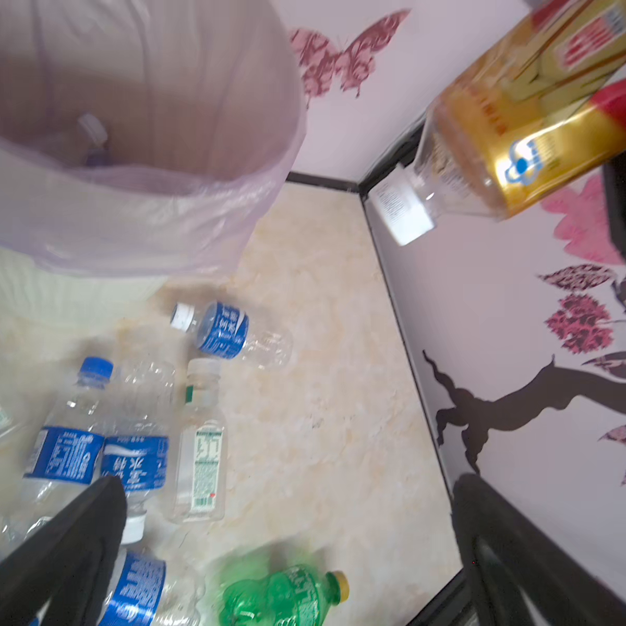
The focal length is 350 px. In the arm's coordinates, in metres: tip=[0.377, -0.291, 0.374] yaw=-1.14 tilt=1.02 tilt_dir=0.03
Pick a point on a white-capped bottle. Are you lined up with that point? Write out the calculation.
White-capped bottle: pixel (232, 333)
Spot straight below the gripper: (98, 481)
Error right in the picture ≈ 0.113 m
Error up in the picture ≈ 0.155 m
Picture right, in the arm's axes = (cos(yaw), sin(yaw)) = (cos(-1.14), sin(-1.14)) = (0.418, -0.909)
Picture up, in the arm's axes = (-sin(yaw), cos(yaw)) = (0.909, 0.418)
Move = error right × picture right + error up × picture up = 0.113 × (0.418, -0.909) + 0.155 × (0.909, 0.418) = (0.188, -0.038) m
New position = tip + move = (0.377, -0.291) + (0.188, -0.038) = (0.565, -0.329) m
Length of the move = √(0.188² + (-0.038)²) = 0.192 m
Lined up (within 0.02 m)? 0.192 ≥ 0.02, so no
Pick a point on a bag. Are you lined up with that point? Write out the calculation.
Bag: pixel (204, 74)
Spot straight below the gripper: (98, 481)
Error right in the picture ≈ -0.001 m
Error up in the picture ≈ 0.338 m
Picture right, in the arm's axes = (cos(yaw), sin(yaw)) = (cos(-1.14), sin(-1.14)) = (0.418, -0.909)
Picture up, in the arm's axes = (-sin(yaw), cos(yaw)) = (0.909, 0.418)
Move = error right × picture right + error up × picture up = -0.001 × (0.418, -0.909) + 0.338 × (0.909, 0.418) = (0.307, 0.142) m
New position = tip + move = (0.377, -0.291) + (0.307, 0.142) = (0.684, -0.149) m
Length of the move = √(0.307² + 0.142²) = 0.338 m
Lined up (within 0.02 m)? 0.338 ≥ 0.02, so no
